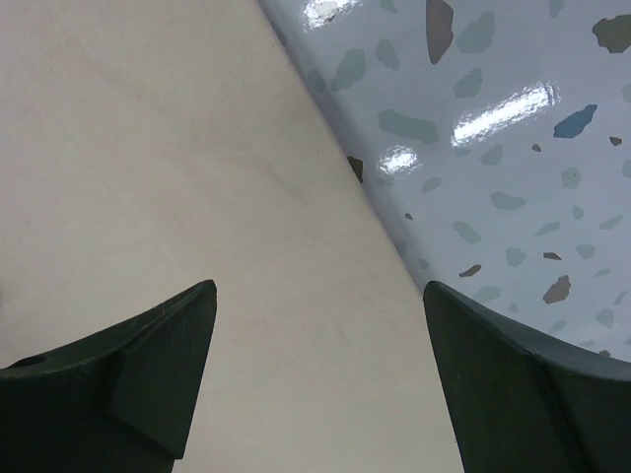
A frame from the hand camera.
depth of the spot at pixel (591, 244) (centimetres)	21
foreground pick, the spot at pixel (386, 137) vs the spot at pixel (455, 358)	spot at pixel (455, 358)
depth at the spot at pixel (461, 224) (centimetres)	22
the spot at pixel (432, 203) range from camera (centimetres)	22
the spot at pixel (46, 95) camera distance (centimetres)	21
